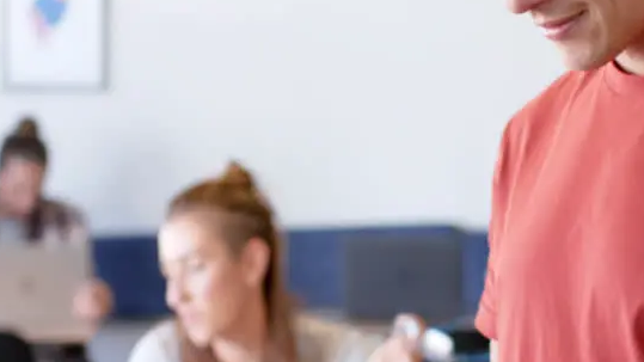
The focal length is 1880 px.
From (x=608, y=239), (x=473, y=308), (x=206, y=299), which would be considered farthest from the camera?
(x=473, y=308)

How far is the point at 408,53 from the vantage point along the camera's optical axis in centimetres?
770

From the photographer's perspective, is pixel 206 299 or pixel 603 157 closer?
pixel 603 157

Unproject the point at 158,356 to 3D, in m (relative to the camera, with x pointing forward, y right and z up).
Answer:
(3.66, -0.32, -0.34)

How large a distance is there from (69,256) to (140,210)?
35.0 inches

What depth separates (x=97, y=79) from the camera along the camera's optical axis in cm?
777

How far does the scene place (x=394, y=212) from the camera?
7754 mm

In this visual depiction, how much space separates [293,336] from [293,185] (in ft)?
13.3

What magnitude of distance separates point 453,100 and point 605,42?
6143 mm

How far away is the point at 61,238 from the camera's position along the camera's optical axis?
290 inches

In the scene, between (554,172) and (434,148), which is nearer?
(554,172)

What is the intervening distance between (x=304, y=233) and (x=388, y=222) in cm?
35

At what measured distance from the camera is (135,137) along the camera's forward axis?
7763mm

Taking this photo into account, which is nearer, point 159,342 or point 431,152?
point 159,342

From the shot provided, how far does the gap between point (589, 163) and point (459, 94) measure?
6.04 metres

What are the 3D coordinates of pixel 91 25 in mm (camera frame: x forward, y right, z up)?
(7767, -952, 641)

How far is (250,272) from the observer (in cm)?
371

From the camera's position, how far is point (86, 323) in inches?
268

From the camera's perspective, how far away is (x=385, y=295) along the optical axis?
7184 mm

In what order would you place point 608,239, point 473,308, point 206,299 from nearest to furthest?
point 608,239 < point 206,299 < point 473,308

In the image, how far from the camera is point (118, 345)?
7.59 m

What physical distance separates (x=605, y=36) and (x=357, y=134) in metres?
6.17

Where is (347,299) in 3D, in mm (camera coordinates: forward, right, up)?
(7237, 97, -456)
